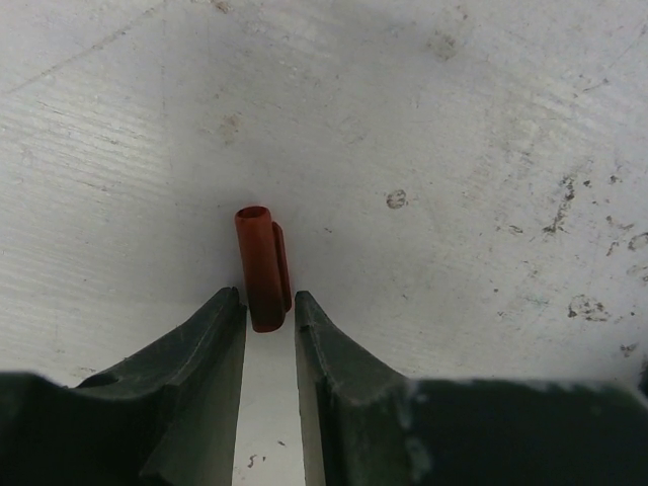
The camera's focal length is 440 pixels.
Operator: how far away is the red cap near (261, 267) from the camera in this shot
Report lengths in inches. No need to be exact. Tell me briefly.
Robot: The red cap near (261, 267) sits about 5 inches away.
Operator: how far away is the point at (136, 340) from the camera in this shot
Report lengths in inches. No need to be exact. Tell me briefly.
Robot: The point at (136, 340) sits about 6 inches away.
Operator: how far away is the point at (108, 260) from the camera in this shot
Report lengths in inches. No need to be exact. Tell me briefly.
Robot: The point at (108, 260) sits about 5 inches away.
